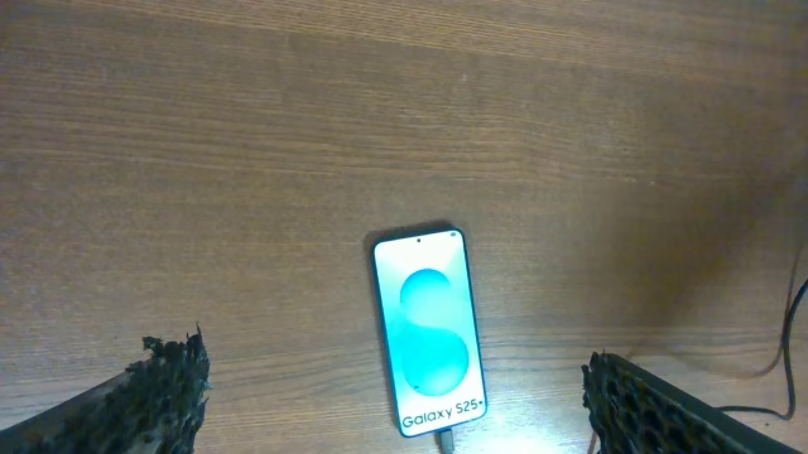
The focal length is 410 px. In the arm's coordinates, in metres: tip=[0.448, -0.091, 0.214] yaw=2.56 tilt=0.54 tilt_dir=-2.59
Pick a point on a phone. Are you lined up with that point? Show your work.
Phone: at (422, 273)
Going straight down, the gripper lands at: (331, 279)
Error right in the picture ≈ 0.070 m
Error up in the picture ≈ 0.004 m
Picture right, in the arm's axes = (cos(yaw), sin(yaw)) = (cos(2.56), sin(2.56)) = (-0.836, 0.549)
Picture up, in the arm's axes = (-sin(yaw), cos(yaw)) = (-0.549, -0.836)
Move = error right × picture right + error up × picture up = 0.070 × (-0.836, 0.549) + 0.004 × (-0.549, -0.836) = (-0.061, 0.035) m
New position = tip + move = (0.448, -0.091) + (-0.061, 0.035) = (0.387, -0.056) m
Length of the move = √((-0.061)² + 0.035²) = 0.070 m
Lined up (within 0.02 m)? 0.070 ≥ 0.02, so no
